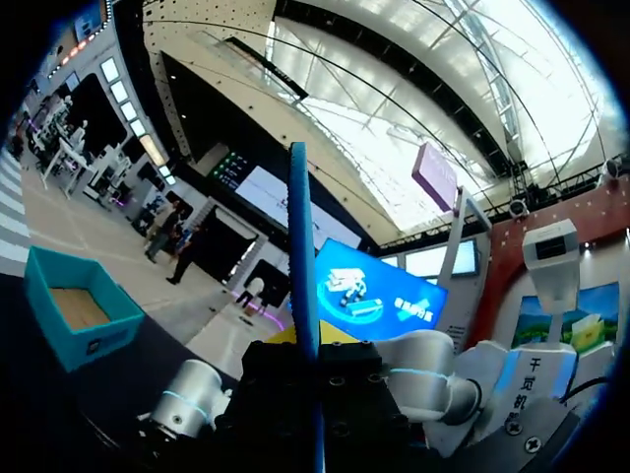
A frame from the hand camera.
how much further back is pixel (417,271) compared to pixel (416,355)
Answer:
Roughly 3.02m.
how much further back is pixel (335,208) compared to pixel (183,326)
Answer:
Roughly 4.79m.
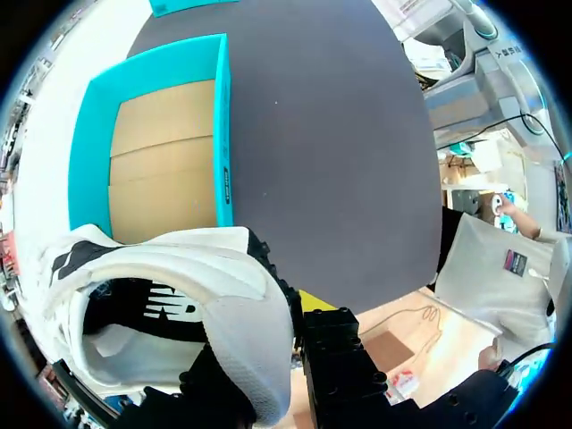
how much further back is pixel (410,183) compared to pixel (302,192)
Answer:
Roughly 0.06m.
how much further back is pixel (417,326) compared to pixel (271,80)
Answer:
Roughly 1.27m.
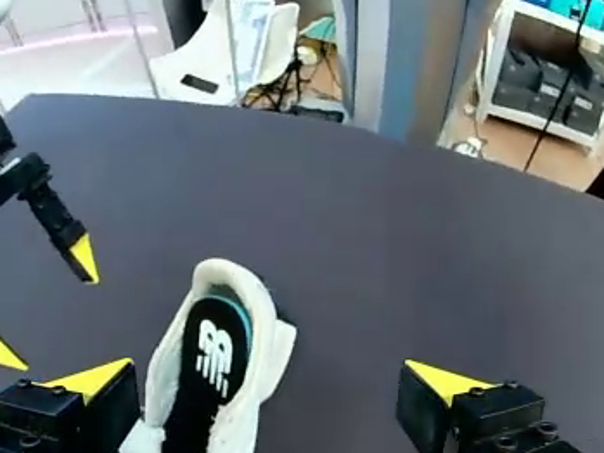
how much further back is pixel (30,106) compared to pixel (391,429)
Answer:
Roughly 0.40m.
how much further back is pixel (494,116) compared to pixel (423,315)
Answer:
Roughly 1.42m.
